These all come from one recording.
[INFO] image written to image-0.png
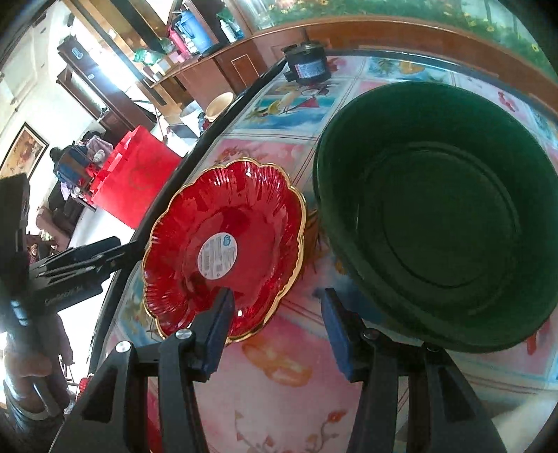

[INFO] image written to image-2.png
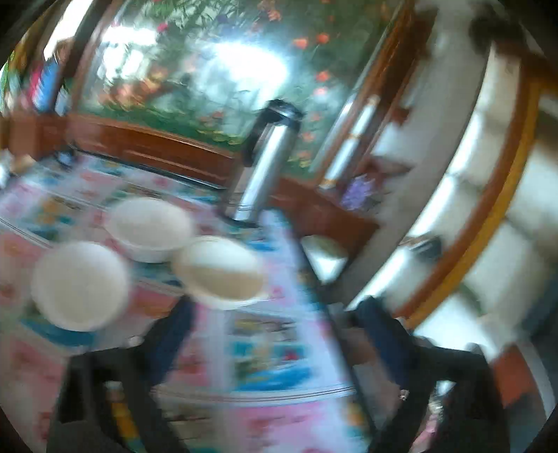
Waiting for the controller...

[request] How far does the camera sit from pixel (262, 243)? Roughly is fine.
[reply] Pixel (262, 243) sits about 49 cm away.
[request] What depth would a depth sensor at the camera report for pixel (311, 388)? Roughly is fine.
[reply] It's 23 cm away.
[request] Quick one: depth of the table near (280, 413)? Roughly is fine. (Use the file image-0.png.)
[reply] About 11 cm from the camera.
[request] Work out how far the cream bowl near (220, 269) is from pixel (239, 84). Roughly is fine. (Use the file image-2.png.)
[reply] Around 115 cm, point to point.
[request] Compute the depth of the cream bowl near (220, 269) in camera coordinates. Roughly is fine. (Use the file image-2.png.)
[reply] Somewhere near 35 cm.
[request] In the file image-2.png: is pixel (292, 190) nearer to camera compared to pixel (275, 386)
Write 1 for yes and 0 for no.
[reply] 0
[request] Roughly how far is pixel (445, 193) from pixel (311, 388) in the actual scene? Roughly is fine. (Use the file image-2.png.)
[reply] About 134 cm.
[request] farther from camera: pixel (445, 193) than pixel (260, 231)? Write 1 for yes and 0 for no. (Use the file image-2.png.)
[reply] 1
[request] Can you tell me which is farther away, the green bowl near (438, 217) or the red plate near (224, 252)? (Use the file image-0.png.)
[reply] The red plate sits farther back.
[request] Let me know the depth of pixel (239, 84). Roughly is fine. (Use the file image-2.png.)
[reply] Pixel (239, 84) sits about 105 cm away.
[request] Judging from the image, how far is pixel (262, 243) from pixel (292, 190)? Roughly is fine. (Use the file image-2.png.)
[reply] Straight line: 94 cm.
